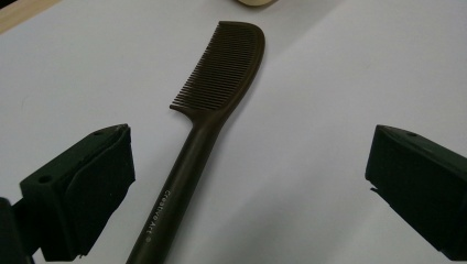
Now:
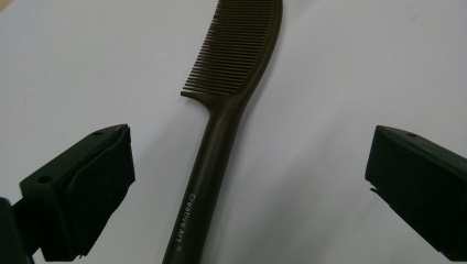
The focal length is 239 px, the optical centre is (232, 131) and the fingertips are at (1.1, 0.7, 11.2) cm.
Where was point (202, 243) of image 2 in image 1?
[171, 237]
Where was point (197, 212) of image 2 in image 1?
[171, 208]
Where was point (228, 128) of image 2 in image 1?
[207, 137]
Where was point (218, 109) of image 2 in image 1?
[200, 121]
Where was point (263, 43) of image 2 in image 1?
[246, 71]
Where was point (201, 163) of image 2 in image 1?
[179, 165]
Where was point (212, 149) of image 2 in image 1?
[191, 153]
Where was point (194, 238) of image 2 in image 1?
[165, 232]
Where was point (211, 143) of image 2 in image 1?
[190, 149]
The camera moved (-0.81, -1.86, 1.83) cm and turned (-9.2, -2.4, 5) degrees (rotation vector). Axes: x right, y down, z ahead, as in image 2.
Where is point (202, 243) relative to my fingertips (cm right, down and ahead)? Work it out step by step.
Match in image 1: (171, 237)
Lens distortion: small
Without the rotation = (171, 237) rotated by (9.2, 2.4, -5) degrees = (192, 197)
Shift in y = 197 - 243 = -46 px
Pixels from centre = 197 - 131 = 66 px
Depth = (focal length · move down - pixels from centre · move ahead) / shift = (239 · (-1.86) - 66 · 1.83) / (-46) = (-444.54 - 120.78) / (-46) = -565.32 / (-46) = 12.3 cm
Right of the camera = (x - centre x) · depth / focal length = (202 - 232) · 12.3 / 239 = -1.5 cm
Down from the camera = (y - centre y) · depth / focal length = (243 - 131) · 12.3 / 239 = 5.8 cm
Offset = (right, down, depth) - fingertips = (-1.5, 5.8, 12.3) - (1.1, 0.7, 11.2) = (-2.6, 5.1, 1.1) cm
If I closed now, would that point be between the fingertips? no
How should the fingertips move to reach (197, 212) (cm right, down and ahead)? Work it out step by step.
Match in image 1: (171, 208)
Lens distortion: small
Without the rotation = (171, 208) rotated by (9.2, 2.4, -5) degrees = (189, 171)
Shift in y = 171 - 212 = -41 px
Pixels from centre = 171 - 131 = 40 px
Depth = (focal length · move down - pixels from centre · move ahead) / shift = (239 · (-1.86) - 40 · 1.83) / (-41) = (-444.54 - 73.2) / (-41) = -517.74 / (-41) = 12.6 cm
Right of the camera = (x - centre x) · depth / focal length = (197 - 232) · 12.6 / 239 = -1.8 cm
Down from the camera = (y - centre y) · depth / focal length = (212 - 131) · 12.6 / 239 = 4.3 cm
Offset = (right, down, depth) - fingertips = (-1.8, 4.3, 12.6) - (1.1, 0.7, 11.2) = (-2.9, 3.6, 1.4) cm
If I closed now, would that point be between the fingertips? no
